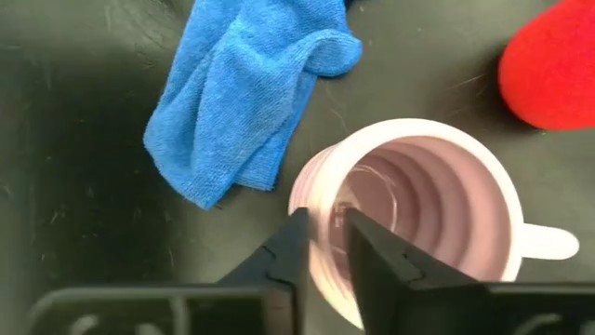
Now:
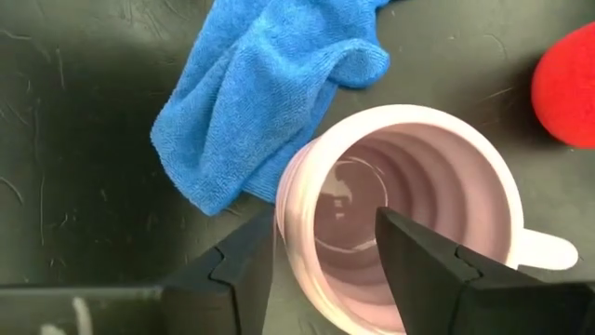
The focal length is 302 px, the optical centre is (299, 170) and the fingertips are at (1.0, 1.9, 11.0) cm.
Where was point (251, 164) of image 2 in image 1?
[240, 157]
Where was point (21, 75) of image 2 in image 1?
[9, 82]
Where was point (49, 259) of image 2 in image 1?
[41, 254]
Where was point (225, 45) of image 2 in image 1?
[205, 49]
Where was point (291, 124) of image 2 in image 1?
[275, 115]
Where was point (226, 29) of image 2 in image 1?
[205, 34]
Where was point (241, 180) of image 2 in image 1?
[231, 173]
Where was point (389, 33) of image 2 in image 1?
[361, 25]
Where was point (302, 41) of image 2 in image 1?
[277, 38]
